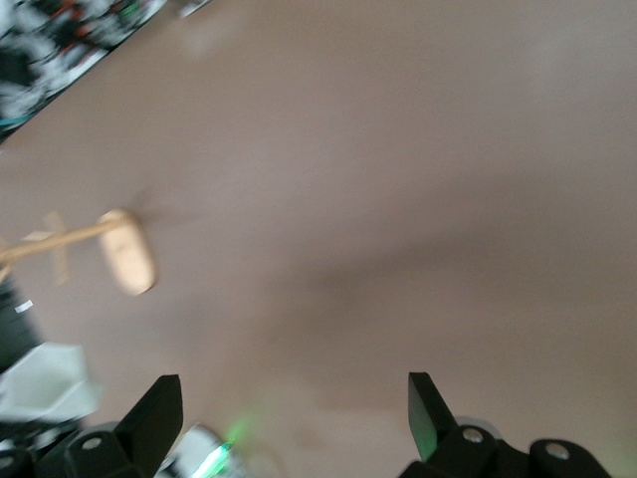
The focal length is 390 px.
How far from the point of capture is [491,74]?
1.646ft

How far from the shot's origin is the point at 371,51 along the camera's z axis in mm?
562

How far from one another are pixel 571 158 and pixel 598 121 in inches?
1.96

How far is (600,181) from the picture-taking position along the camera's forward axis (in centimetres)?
48.3

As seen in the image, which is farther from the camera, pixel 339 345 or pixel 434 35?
pixel 339 345

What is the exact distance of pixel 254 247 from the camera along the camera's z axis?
783 mm

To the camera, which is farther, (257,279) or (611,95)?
(257,279)

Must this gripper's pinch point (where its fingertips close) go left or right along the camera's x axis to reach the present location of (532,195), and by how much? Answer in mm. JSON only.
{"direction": "right", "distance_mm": 300}

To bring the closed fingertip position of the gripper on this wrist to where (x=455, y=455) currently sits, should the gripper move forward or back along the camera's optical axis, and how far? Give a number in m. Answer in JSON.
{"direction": "back", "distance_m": 0.068}

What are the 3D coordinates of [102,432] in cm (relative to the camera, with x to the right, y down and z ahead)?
(-6.3, 5.5, 10.9)

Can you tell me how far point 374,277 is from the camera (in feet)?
2.22

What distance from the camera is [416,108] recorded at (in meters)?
0.56

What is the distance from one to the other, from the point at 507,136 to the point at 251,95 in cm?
42.3

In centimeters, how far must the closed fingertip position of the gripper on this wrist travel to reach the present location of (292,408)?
79.7

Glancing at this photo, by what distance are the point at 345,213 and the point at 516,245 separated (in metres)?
0.27

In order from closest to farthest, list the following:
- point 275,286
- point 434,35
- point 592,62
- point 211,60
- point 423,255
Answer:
point 592,62
point 434,35
point 423,255
point 211,60
point 275,286

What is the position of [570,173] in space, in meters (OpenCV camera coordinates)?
(0.324, -0.087, 0.495)

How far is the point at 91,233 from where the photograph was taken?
86.7 centimetres

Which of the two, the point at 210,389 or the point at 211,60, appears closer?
the point at 211,60

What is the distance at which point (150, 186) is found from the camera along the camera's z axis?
2.865 feet

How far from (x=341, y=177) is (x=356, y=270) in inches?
6.55

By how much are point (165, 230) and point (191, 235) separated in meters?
0.08

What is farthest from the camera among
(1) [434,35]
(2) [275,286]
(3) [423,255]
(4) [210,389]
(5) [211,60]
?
(4) [210,389]

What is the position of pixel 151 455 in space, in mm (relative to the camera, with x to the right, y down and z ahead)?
(-55, 70, 124)

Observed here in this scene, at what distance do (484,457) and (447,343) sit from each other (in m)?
0.59

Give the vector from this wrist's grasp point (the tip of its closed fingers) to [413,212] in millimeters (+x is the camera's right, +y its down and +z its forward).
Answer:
(157, -104, 445)

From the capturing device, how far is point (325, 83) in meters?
0.61
